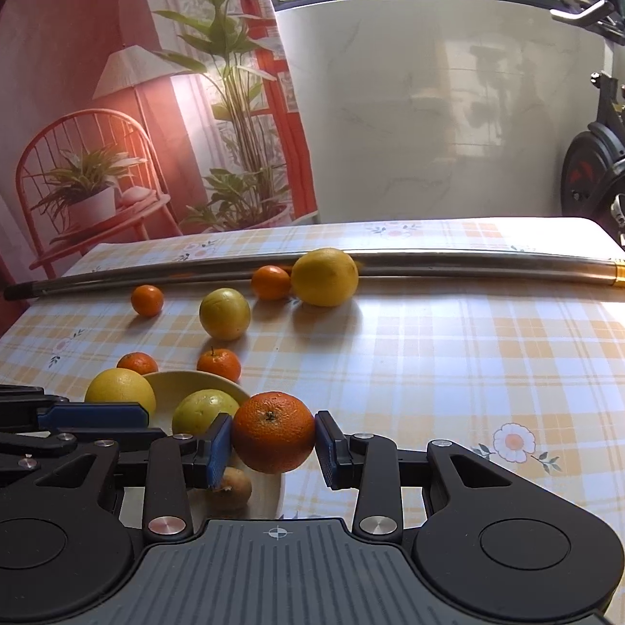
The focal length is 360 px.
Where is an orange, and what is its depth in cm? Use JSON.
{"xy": [272, 430], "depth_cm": 13.0}
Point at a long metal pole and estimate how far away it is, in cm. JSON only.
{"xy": [434, 262], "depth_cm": 32.2}
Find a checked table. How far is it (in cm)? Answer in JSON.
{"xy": [457, 346], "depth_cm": 26.1}
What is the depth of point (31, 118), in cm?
65.4
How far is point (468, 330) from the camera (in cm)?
27.0
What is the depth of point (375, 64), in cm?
97.4
